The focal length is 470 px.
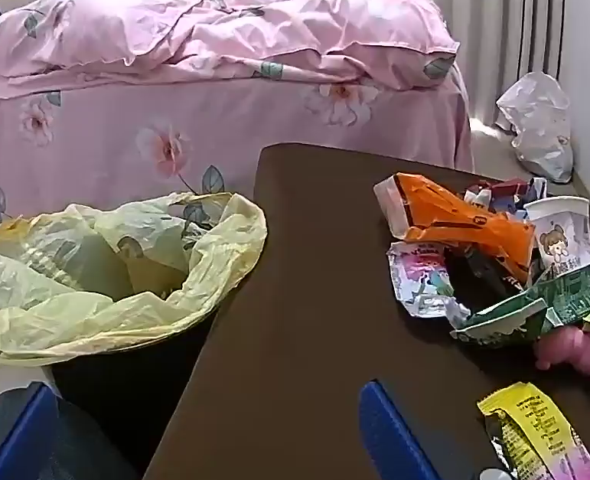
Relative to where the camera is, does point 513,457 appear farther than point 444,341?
No

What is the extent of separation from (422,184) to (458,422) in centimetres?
19.5

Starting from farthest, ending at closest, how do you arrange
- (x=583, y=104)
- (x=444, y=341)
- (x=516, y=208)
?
(x=583, y=104) > (x=516, y=208) > (x=444, y=341)

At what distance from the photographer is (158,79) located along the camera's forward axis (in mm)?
718

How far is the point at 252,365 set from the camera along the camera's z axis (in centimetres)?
29.2

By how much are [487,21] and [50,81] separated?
209.3 centimetres

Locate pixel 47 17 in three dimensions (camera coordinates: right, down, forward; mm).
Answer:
(-434, -425, 713)

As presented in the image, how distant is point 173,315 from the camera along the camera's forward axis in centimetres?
30.1

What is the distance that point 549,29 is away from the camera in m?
1.96

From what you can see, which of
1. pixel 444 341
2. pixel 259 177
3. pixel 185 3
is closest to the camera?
pixel 444 341

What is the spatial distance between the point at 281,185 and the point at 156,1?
482 millimetres

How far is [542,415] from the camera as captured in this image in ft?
0.83

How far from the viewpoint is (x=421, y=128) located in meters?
0.67

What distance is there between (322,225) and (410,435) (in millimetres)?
359

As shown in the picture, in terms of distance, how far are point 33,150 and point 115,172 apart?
21.3cm

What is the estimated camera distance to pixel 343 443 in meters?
0.25

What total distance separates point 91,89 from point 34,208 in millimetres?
354

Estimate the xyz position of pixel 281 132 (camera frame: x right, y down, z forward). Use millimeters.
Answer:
(-17, -167, 723)

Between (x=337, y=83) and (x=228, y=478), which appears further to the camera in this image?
(x=337, y=83)

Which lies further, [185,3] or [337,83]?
[185,3]

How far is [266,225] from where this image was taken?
436mm

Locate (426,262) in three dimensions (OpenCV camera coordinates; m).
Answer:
(0.109, 0.017, 0.378)

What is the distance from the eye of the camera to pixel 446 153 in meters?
0.69
